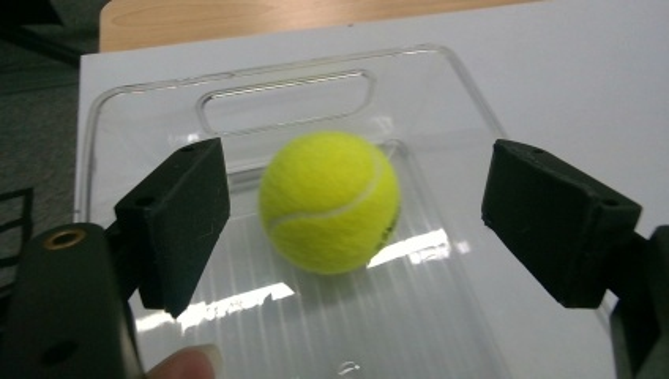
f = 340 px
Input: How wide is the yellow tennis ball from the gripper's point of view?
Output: 6.0 cm
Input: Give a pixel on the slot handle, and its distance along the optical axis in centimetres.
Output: [286, 100], 23.8 cm
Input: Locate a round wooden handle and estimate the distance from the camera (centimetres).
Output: round wooden handle not visible
